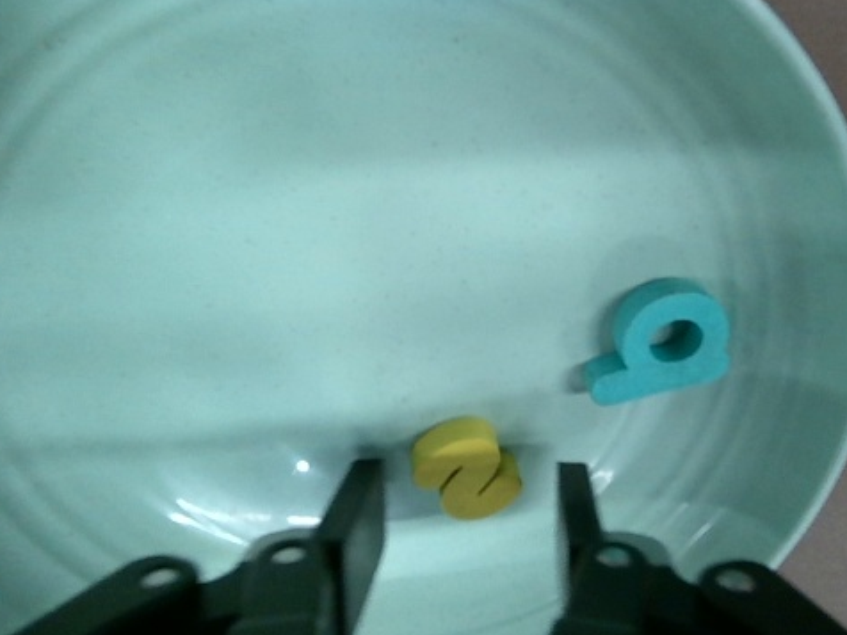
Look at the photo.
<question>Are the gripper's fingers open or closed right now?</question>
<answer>The gripper is open, with its fingers apart.</answer>
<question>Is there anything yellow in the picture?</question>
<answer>Yes, there is a small yellow piece in the dish.</answer>
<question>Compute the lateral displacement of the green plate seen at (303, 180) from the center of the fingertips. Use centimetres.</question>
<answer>left by 3.0 cm</answer>
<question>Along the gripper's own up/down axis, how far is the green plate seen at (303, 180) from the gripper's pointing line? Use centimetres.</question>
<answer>up by 7.7 cm</answer>
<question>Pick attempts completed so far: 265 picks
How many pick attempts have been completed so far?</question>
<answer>265 picks</answer>
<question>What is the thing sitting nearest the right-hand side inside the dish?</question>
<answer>A blue letter-shaped piece</answer>
